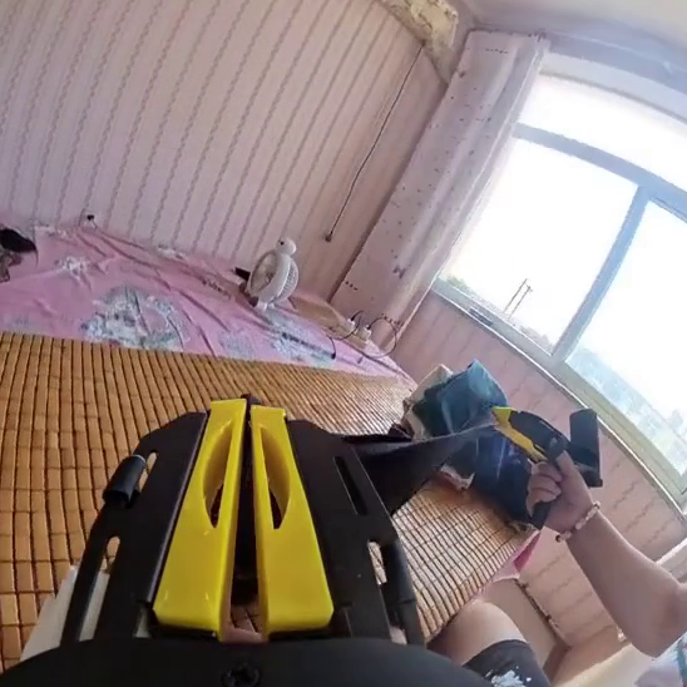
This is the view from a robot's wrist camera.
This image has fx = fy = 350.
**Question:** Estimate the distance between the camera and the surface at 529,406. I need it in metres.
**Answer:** 1.99 m

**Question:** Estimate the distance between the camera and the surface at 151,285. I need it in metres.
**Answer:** 1.18 m

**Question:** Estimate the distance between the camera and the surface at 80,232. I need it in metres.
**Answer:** 1.38 m

